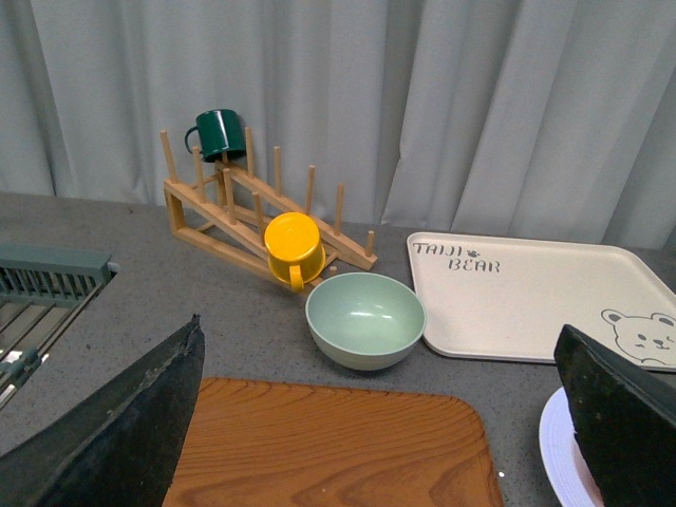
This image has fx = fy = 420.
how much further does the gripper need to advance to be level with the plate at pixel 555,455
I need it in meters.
0.155
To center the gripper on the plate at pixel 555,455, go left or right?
right
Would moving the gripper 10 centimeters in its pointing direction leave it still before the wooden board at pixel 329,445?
yes
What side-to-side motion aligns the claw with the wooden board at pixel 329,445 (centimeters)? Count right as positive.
-1.8
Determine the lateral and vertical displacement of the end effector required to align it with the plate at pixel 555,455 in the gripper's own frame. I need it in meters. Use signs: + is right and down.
0.183, 0.269
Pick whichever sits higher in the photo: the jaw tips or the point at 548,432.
the jaw tips
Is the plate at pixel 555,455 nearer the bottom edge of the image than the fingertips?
yes
